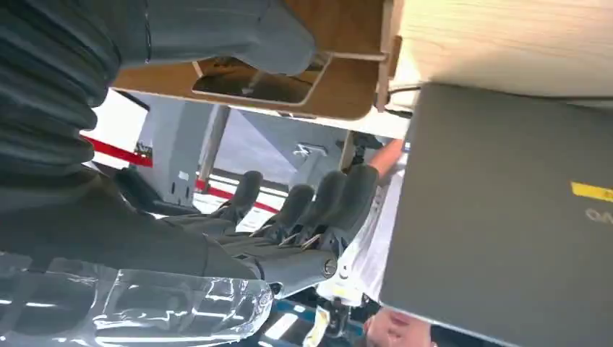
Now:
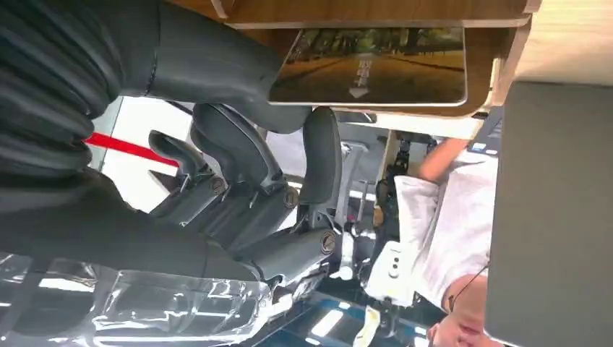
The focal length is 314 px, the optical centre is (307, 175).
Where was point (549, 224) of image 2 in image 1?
[443, 207]
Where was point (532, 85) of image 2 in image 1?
[443, 87]
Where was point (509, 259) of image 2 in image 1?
[407, 237]
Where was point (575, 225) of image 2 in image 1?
[463, 208]
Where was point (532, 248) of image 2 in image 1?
[427, 227]
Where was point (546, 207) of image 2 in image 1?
[443, 192]
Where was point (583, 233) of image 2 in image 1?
[469, 215]
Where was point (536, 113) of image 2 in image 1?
[443, 111]
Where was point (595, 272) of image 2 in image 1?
[474, 247]
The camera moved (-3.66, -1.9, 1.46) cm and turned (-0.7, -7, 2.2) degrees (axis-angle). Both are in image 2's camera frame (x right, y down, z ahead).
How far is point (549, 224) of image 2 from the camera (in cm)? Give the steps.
In image 1: (443, 207)
Lens distortion: small
Corrected for the turn = (443, 207) rotated by (0.7, 7, -2.2) degrees = (492, 199)
Shift in x = 492 - 549 = -57 px
Pixels from centre = 492 - 307 = 185 px
Depth = (focal length * move right - pixels from centre * move ahead) / shift = (314 * (-3.66) - 185 * 1.46) / (-57) = (-1149.24 - 270.1) / (-57) = -1419.34 / (-57) = 24.9 cm
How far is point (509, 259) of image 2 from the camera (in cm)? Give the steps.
In image 1: (407, 237)
Lens distortion: small
Corrected for the turn = (407, 237) rotated by (0.7, 7, -2.2) degrees = (453, 231)
Shift in x = 453 - 509 = -56 px
Pixels from centre = 453 - 307 = 146 px
Depth = (focal length * move right - pixels from centre * move ahead) / shift = (314 * (-3.66) - 146 * 1.46) / (-56) = (-1149.24 - 213.16) / (-56) = -1362.4 / (-56) = 24.3 cm
